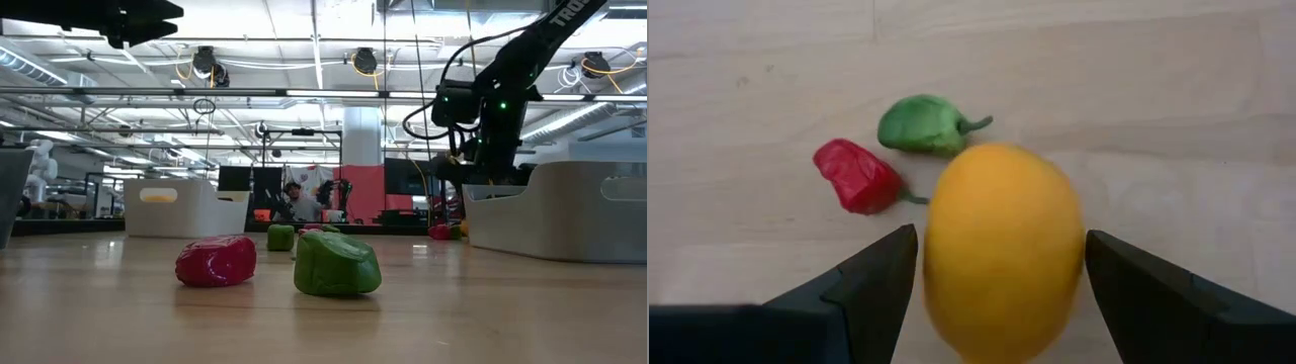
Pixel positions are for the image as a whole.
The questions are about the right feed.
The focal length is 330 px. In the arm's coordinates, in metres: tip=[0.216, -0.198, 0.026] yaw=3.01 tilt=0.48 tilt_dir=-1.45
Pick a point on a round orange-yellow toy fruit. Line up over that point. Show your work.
Round orange-yellow toy fruit: pixel (1003, 248)
Going straight down, the gripper lands at: (1004, 240)
Gap right in the image ≈ 0.000 m
Gap up in the image ≈ -0.001 m
Image right, in the arm's axes = (cos(yaw), sin(yaw)) = (cos(3.01), sin(3.01)) = (-0.991, 0.131)
Image up, in the arm's axes = (-sin(yaw), cos(yaw)) = (-0.131, -0.991)
Move = gap right × image right + gap up × image up = 0.000 × (-0.991, 0.131) + (-0.001) × (-0.131, -0.991) = (0.000, 0.001) m
Goal = tip + move = (0.216, -0.198) + (0.000, 0.001) = (0.216, -0.197) m
Length of the move = √(0.000² + 0.001²) = 0.001 m
Lined up to begin with (within 0.02 m)? 0.001 < 0.02, so yes
